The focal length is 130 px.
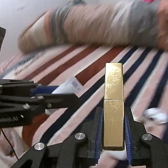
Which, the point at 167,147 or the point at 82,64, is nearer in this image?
the point at 167,147

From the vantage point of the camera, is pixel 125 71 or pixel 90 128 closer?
pixel 90 128

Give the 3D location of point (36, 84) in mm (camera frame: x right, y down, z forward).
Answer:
(-72, 2, 193)

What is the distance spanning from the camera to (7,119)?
0.103m

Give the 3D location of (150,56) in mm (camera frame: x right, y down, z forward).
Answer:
(302, -124, 538)

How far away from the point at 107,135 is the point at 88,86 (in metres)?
0.374

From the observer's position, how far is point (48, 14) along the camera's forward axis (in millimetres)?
804

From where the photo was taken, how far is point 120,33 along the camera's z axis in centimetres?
61.6

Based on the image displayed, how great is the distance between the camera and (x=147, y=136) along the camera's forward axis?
7.3cm

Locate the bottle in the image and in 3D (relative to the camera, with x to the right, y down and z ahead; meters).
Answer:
(70,84), at (-0.019, 0.001, 0.188)

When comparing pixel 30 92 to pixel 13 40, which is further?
pixel 13 40

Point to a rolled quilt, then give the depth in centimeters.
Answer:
[122,25], 58.9 centimeters

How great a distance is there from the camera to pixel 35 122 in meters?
0.395

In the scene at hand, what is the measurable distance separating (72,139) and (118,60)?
54.7 cm

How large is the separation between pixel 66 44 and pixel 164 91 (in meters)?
0.736

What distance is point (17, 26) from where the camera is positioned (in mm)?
1939

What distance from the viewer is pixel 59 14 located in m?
0.767

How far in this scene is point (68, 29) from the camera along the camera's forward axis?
778mm

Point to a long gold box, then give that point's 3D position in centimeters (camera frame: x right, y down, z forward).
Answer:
[113,103], at (2.7, 1.8, 12.0)

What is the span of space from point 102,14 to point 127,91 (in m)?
0.464
